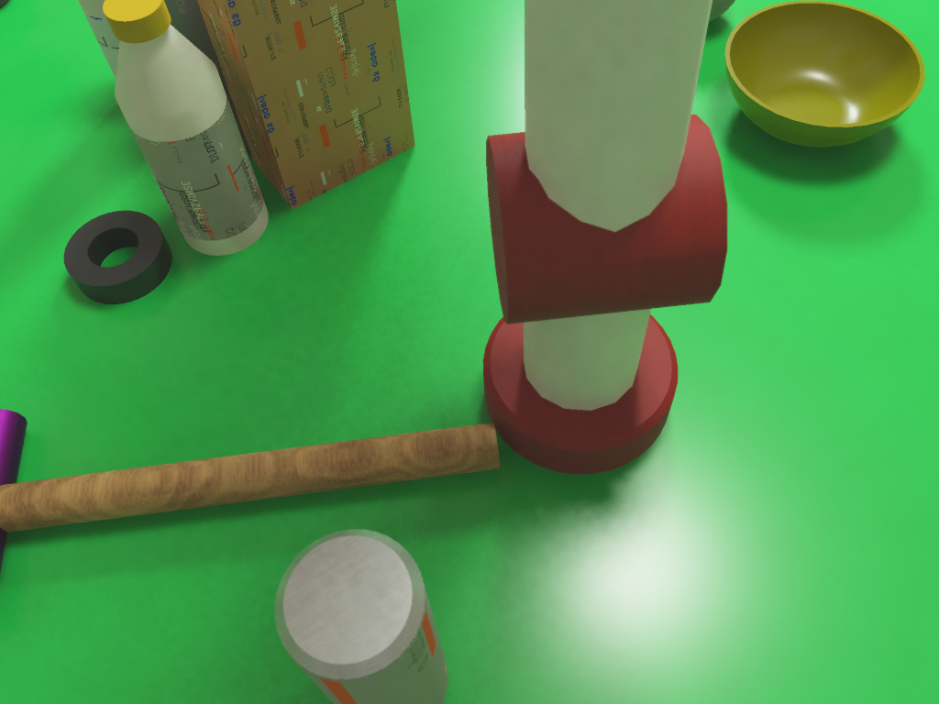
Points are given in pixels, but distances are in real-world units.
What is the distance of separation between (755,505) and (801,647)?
7.3 centimetres

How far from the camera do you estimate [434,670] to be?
0.352 metres

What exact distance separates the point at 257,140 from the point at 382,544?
1.118ft

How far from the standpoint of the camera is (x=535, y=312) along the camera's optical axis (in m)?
0.354

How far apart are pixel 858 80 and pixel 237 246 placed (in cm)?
44.4

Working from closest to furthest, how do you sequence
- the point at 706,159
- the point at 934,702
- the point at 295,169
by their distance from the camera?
the point at 706,159
the point at 934,702
the point at 295,169

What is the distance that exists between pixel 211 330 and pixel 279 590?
260 mm

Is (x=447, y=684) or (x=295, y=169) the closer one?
(x=447, y=684)

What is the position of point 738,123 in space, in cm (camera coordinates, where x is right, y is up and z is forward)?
(18.9, 16.1, 60.4)

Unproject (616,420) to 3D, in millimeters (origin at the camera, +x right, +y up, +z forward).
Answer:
(76, -35, 443)

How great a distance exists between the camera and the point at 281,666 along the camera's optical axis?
16.45 inches

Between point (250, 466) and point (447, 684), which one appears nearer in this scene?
point (447, 684)

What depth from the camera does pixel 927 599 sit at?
0.422 meters

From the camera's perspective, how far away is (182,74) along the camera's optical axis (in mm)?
457

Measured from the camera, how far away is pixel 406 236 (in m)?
0.562

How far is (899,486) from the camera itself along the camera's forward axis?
454 mm

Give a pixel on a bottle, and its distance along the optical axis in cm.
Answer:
(185, 129), 47.3 cm

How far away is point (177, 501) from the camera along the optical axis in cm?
44.8
